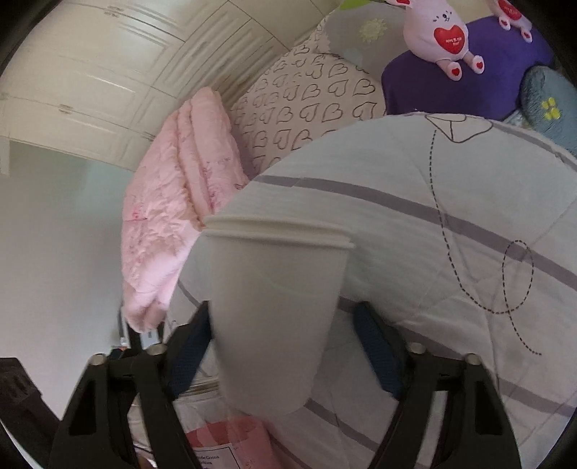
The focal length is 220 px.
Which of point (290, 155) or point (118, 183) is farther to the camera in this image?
point (118, 183)

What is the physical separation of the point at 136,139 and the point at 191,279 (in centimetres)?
177.9

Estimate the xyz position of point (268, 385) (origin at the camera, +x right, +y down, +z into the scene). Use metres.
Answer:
(-0.007, 0.065, 0.091)

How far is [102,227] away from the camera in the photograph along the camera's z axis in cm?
204.2

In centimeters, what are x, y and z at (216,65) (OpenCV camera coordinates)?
(-45.6, -122.8, 107.1)

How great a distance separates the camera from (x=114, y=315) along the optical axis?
186.4 centimetres

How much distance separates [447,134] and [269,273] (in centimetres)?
12.2

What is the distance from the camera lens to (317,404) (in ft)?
0.370

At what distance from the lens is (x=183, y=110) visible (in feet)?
3.090

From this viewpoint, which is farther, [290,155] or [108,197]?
[108,197]

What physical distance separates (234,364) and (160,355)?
0.123ft

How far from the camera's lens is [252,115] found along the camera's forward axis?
35.94 inches

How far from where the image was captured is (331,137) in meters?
0.136

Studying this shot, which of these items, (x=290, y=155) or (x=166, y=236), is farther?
(x=166, y=236)

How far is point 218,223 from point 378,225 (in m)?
0.080

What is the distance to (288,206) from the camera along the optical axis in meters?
0.149

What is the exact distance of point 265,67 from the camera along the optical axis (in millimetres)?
1194
